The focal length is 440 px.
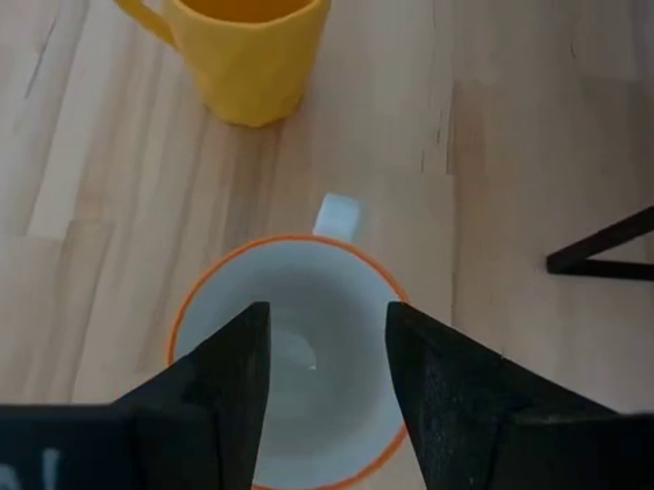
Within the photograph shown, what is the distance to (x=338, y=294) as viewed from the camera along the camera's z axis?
0.523 ft

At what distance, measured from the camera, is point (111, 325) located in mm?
239

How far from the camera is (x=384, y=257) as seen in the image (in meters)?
0.27

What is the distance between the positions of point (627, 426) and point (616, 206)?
0.31m

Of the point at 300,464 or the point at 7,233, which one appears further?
the point at 7,233

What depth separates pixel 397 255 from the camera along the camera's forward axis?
27.3 cm

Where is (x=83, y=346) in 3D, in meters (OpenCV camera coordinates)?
(-0.135, 0.056, 0.234)

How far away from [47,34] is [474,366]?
343 millimetres

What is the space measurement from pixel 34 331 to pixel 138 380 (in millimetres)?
65

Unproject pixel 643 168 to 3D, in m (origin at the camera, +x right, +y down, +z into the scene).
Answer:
(0.214, -0.052, 0.312)

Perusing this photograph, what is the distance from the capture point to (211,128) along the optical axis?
0.923 feet

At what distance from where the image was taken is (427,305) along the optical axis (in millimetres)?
266

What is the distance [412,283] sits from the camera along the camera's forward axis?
0.882 ft

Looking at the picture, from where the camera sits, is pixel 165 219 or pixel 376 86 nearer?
pixel 165 219

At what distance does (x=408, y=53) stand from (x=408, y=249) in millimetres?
144

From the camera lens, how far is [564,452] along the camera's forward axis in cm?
4.9

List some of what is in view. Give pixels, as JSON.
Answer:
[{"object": "empty orange-rimmed mug", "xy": [292, 357]}]

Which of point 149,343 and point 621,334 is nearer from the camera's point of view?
point 149,343
